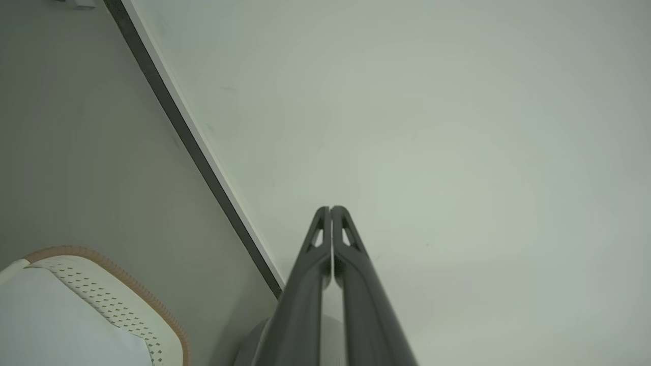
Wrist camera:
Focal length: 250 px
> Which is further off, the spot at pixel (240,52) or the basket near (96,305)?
spot at pixel (240,52)
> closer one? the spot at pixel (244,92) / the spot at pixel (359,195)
spot at pixel (244,92)
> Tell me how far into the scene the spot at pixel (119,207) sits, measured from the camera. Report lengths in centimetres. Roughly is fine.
50
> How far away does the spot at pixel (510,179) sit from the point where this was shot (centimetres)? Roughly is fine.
66
